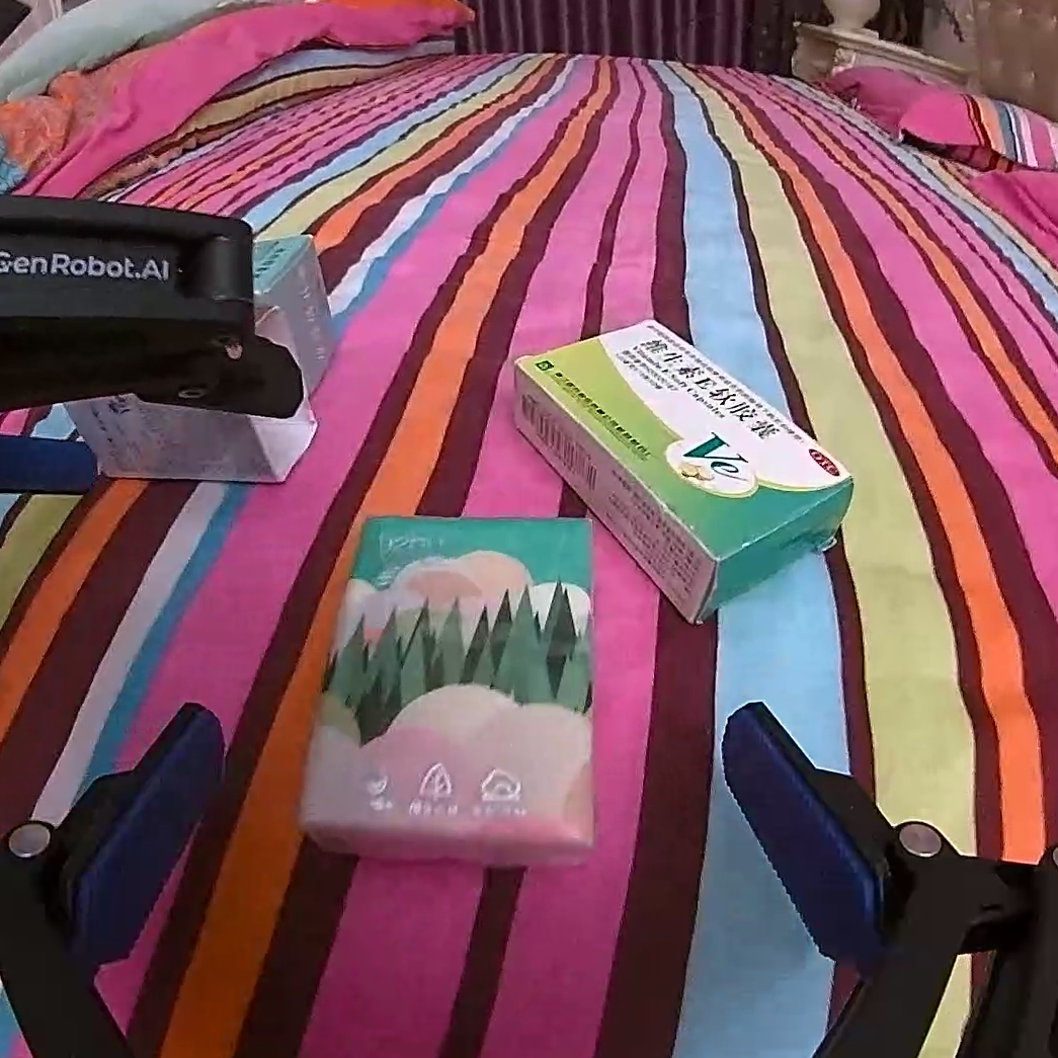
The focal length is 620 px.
the tissue pack @ x=452, y=728 breadth (cm) ... 4.9
the tissue pack @ x=452, y=728 vs the green-and-white box @ x=710, y=486 nearer ... tissue pack
Euclidean distance the green-and-white box @ x=710, y=486 to the tissue pack @ x=452, y=728 (cm) ... 7.8
